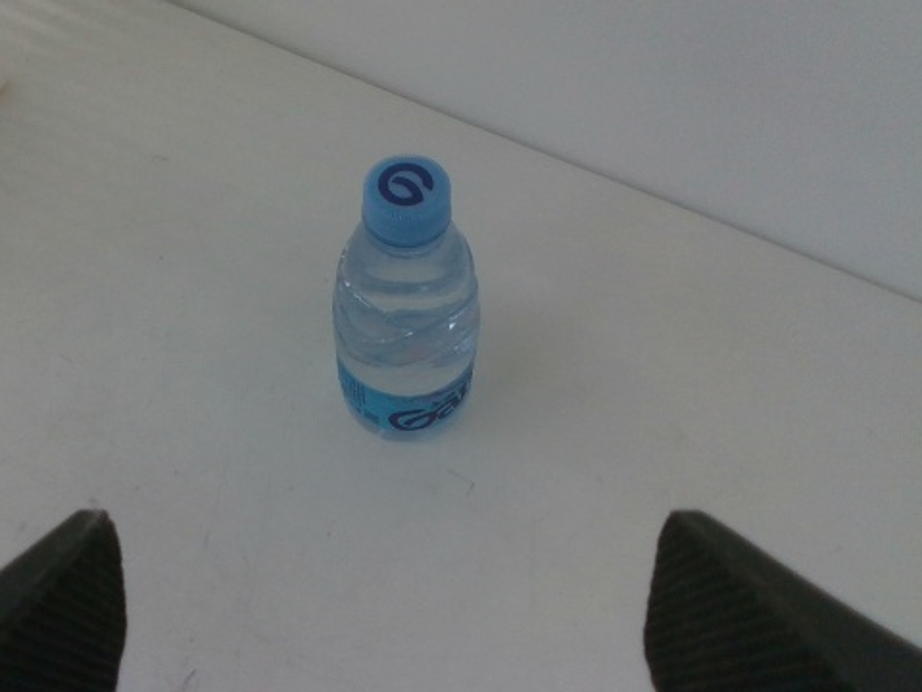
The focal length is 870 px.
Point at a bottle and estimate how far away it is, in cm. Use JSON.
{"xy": [404, 285], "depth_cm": 34.2}
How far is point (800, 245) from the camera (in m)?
0.489
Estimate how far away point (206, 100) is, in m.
0.555
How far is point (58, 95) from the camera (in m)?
0.557
